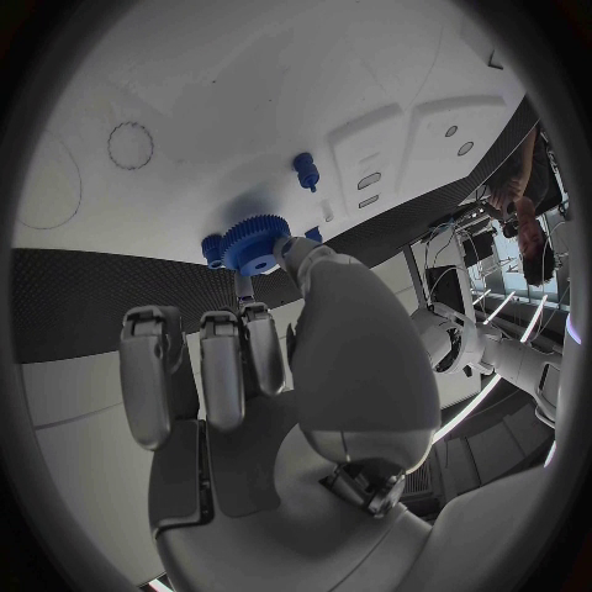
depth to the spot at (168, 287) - 212 millimetres
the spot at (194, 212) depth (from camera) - 108 millimetres
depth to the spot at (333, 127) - 82 millimetres
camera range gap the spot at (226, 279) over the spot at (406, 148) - 180 millimetres
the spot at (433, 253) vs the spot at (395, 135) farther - the spot at (433, 253)
